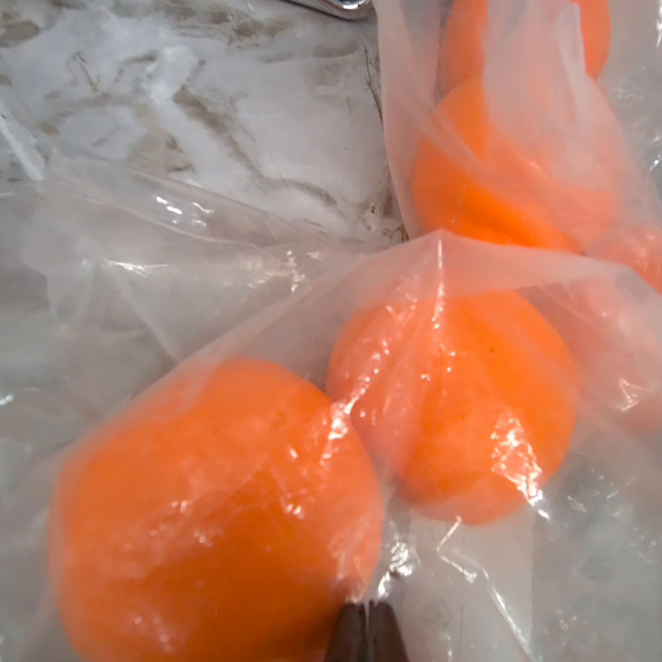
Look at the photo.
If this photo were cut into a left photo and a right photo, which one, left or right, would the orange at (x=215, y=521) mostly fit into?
Left.

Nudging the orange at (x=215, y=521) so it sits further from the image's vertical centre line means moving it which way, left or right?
Left.

